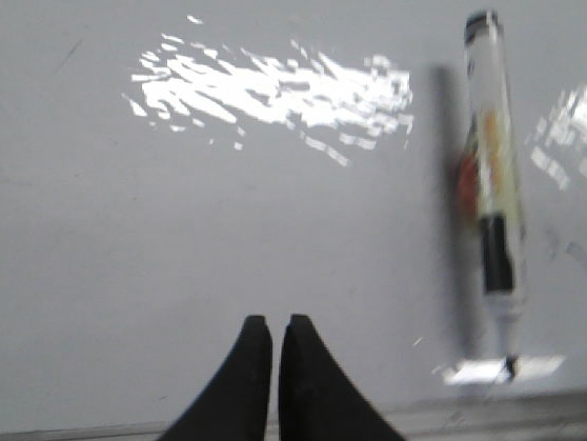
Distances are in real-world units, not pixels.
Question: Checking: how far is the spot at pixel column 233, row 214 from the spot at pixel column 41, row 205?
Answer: approximately 6.5 cm

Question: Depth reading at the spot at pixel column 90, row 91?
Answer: approximately 18.4 cm

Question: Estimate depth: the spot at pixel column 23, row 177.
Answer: approximately 17.3 cm

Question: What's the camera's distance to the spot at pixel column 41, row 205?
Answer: approximately 17.3 cm

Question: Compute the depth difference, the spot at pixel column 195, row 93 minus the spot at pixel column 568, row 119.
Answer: approximately -6.0 cm

